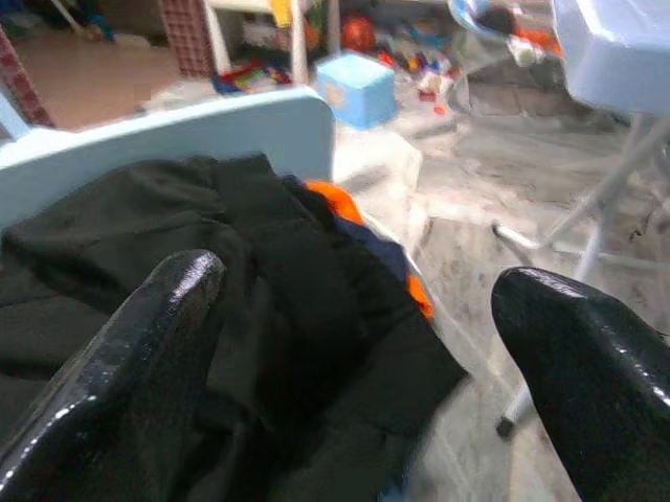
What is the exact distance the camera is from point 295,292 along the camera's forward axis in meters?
0.24

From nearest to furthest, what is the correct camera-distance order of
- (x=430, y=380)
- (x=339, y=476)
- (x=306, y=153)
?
(x=339, y=476) → (x=430, y=380) → (x=306, y=153)

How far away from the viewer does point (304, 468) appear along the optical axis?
211mm

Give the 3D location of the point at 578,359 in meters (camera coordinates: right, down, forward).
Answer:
(0.040, 0.018, 0.071)

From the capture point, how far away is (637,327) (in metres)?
0.07

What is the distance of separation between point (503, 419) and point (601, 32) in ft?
2.43

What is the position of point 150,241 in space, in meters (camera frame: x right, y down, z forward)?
(-0.109, -0.006, 0.248)

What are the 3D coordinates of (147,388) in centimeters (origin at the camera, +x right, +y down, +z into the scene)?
(-2.7, 1.9, 6.1)

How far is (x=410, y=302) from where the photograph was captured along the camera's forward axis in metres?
0.30

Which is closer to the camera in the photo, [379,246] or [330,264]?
[330,264]

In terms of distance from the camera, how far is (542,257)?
45.14 inches

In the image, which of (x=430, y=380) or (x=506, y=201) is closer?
(x=430, y=380)

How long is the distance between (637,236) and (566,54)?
1101 mm

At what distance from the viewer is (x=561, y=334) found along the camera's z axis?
0.08m

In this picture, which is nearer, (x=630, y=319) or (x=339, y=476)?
(x=630, y=319)

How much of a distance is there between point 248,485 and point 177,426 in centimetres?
15.2

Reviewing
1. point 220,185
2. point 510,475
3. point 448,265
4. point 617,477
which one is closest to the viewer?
point 617,477

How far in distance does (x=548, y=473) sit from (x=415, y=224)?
2.266 ft

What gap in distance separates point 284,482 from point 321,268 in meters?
0.12

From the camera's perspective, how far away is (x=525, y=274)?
0.301ft

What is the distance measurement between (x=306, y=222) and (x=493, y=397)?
2.464ft

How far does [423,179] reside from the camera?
139.6 centimetres

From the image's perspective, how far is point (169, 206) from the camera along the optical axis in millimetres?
290
